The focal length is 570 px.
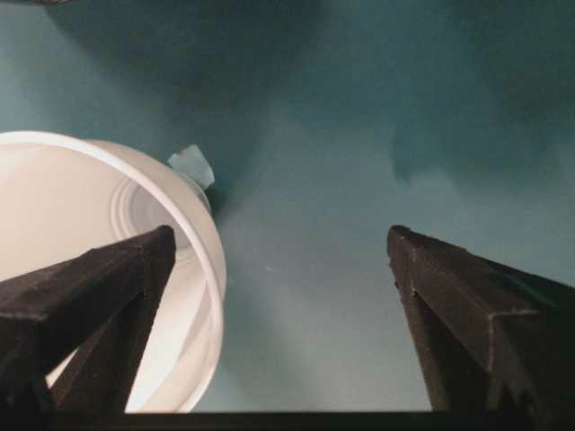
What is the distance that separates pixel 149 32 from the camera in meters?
0.19

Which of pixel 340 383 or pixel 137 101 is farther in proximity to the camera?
pixel 340 383

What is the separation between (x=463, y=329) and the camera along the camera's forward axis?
0.268 feet

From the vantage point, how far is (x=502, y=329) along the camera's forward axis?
2.66 inches

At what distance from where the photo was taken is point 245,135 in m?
0.20

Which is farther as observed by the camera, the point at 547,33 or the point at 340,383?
the point at 340,383

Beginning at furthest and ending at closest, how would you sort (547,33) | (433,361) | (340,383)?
(340,383) > (547,33) > (433,361)

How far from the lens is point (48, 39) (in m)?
0.19

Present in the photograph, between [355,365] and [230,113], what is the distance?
0.11m

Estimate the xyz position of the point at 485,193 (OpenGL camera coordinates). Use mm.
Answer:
(64, 17, -192)

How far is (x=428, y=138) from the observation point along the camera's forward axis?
18.8 cm

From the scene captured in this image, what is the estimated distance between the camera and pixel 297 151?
194 mm

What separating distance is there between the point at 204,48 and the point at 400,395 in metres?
0.15

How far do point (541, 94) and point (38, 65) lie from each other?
6.73 inches

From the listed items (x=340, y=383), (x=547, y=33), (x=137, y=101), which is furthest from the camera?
(x=340, y=383)

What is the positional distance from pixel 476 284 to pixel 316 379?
0.488ft

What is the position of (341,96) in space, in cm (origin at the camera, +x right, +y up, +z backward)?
(1.4, 4.8, -18.7)

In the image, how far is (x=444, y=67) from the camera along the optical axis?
0.592 feet

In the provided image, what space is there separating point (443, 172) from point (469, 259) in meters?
0.10

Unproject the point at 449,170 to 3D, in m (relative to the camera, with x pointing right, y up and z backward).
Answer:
(0.051, 0.024, -0.191)

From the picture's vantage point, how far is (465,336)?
0.08m

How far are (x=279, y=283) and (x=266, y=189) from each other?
3.6 cm

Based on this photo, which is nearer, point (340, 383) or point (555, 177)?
point (555, 177)
